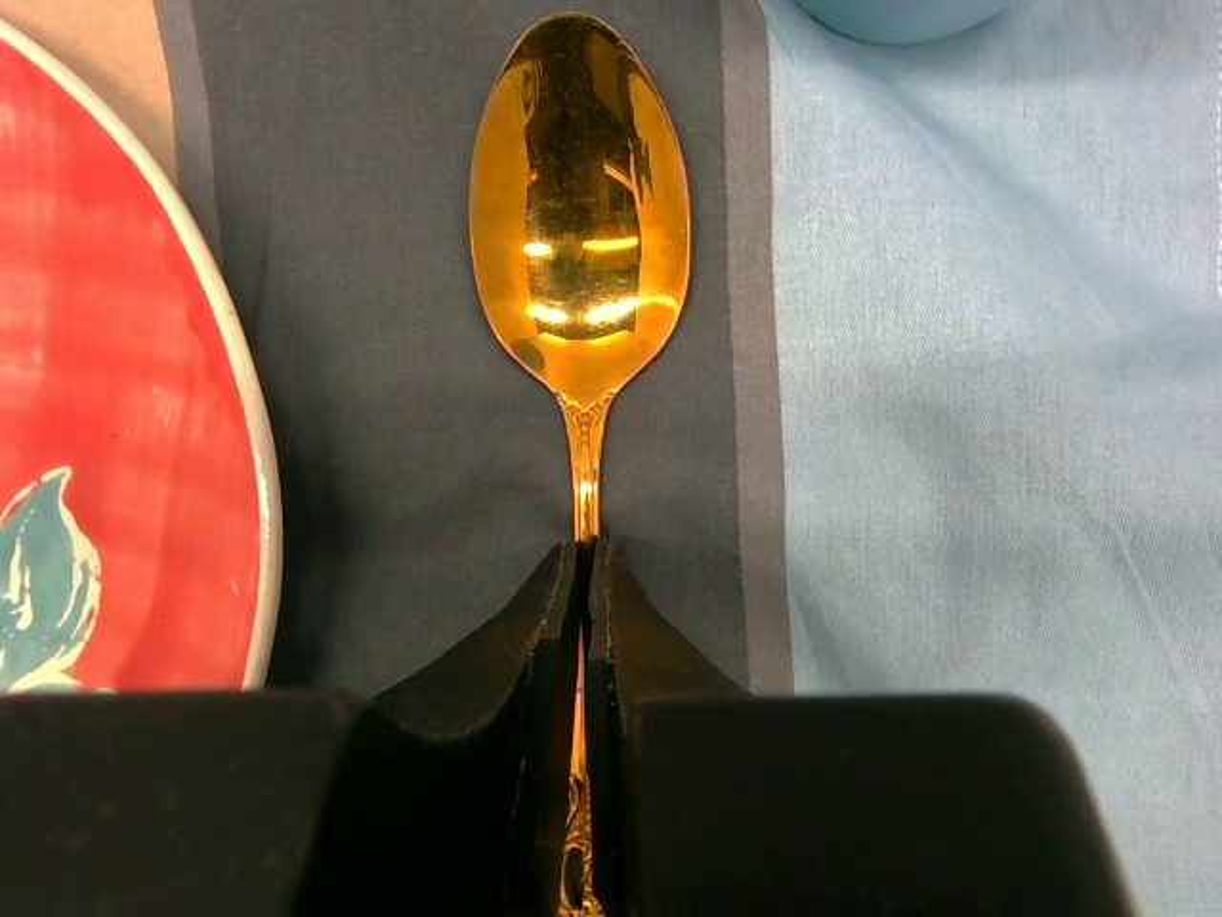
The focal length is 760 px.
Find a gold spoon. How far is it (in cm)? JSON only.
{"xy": [579, 180], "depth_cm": 13.8}
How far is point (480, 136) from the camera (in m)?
0.141
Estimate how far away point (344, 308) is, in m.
0.144
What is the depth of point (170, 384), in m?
0.140
